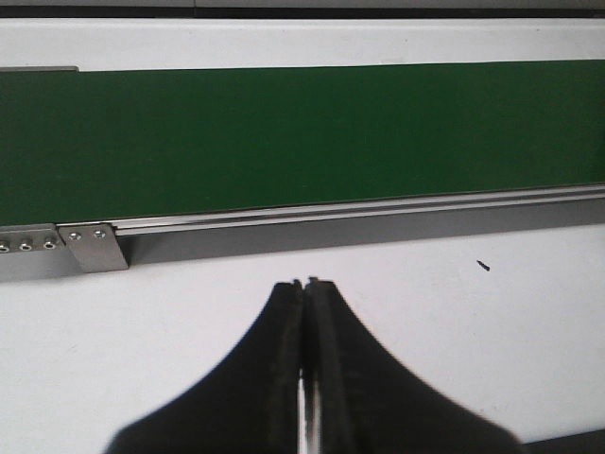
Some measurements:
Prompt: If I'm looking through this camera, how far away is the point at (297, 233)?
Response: About 40.9 cm

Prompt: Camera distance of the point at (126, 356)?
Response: About 33.7 cm

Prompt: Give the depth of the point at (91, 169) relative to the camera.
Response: About 33.9 cm

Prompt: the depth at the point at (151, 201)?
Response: About 32.9 cm

